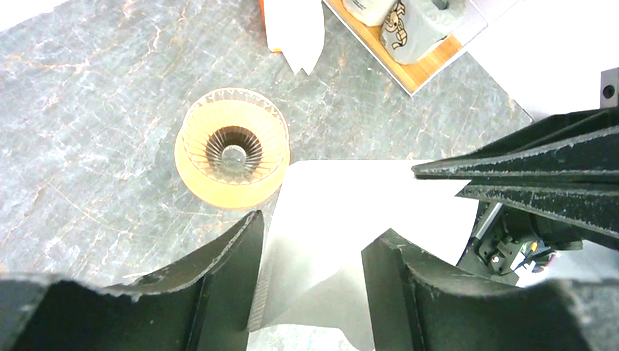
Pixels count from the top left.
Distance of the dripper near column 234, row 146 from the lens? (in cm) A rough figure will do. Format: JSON {"estimate_cm": 34}
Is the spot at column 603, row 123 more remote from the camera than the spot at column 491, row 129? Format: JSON {"estimate": false}
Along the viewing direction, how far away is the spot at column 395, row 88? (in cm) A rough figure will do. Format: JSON {"estimate_cm": 61}
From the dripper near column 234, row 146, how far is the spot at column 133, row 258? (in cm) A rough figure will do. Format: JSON {"estimate_cm": 22}
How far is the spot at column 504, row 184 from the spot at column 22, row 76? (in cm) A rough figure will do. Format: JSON {"estimate_cm": 58}
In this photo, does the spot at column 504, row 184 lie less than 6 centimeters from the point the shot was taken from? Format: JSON {"estimate": false}
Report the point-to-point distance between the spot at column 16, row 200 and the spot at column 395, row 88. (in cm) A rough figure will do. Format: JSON {"estimate_cm": 61}
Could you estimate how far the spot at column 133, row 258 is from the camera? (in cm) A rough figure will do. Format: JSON {"estimate_cm": 41}
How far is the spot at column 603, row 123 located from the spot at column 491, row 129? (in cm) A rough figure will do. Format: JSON {"estimate_cm": 59}
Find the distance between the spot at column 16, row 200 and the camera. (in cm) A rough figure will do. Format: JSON {"estimate_cm": 39}
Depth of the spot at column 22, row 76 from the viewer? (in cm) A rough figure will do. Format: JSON {"estimate_cm": 43}
